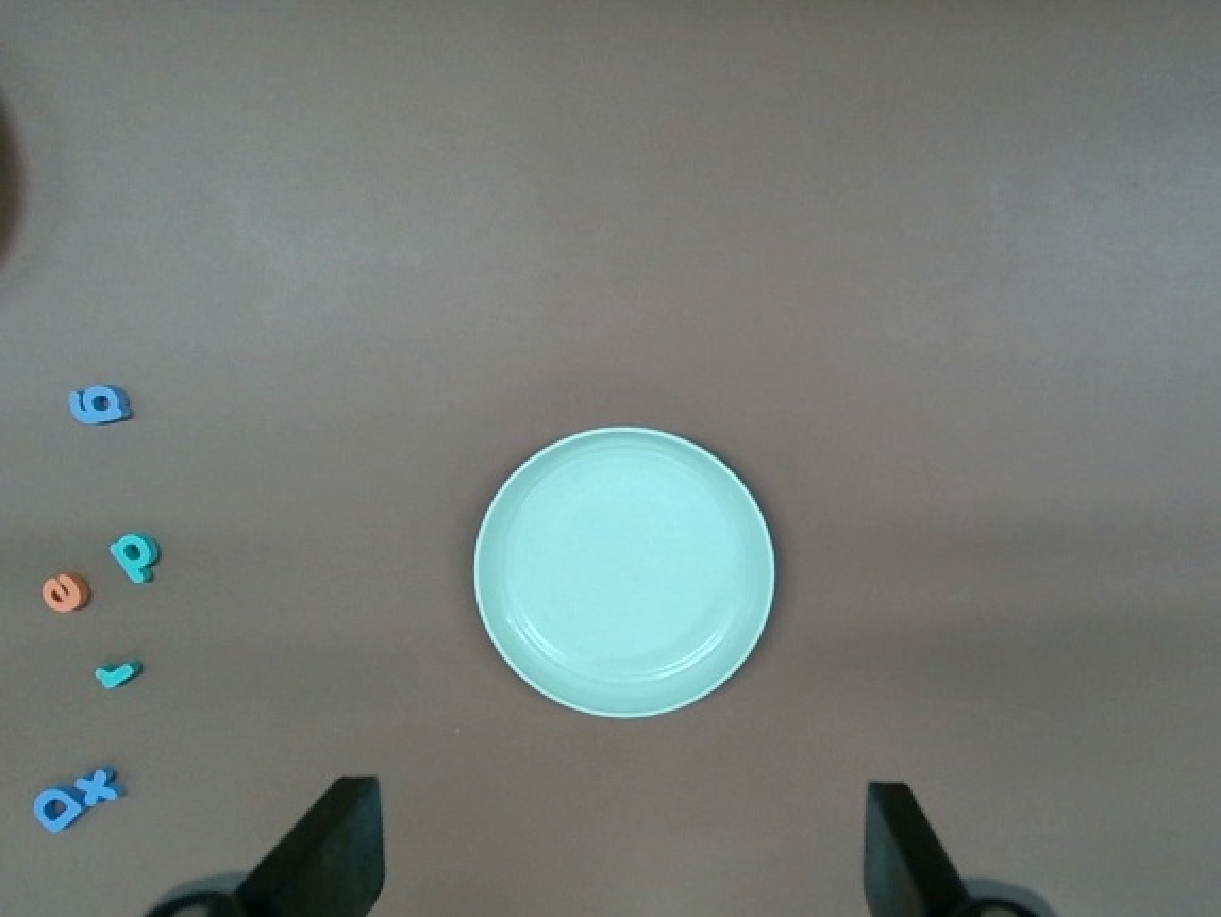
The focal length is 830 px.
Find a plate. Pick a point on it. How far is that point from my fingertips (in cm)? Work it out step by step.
Where the fingertips would meet: at (631, 800), depth ≈ 16.4 cm
Plate: at (626, 556), depth ≈ 56.2 cm
Forward = object depth - fingertip depth = 56.2 - 16.4 = 39.8 cm
Right of the fingertips ≈ -3.0 cm
Down from the fingertips ≈ -2.2 cm
Distance = sqrt(forward^2 + right^2 + down^2) = sqrt(39.8^2 + (-3.0)^2 + (-2.2)^2) = 40.0 cm
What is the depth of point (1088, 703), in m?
0.58
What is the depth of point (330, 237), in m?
0.53
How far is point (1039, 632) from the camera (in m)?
0.58
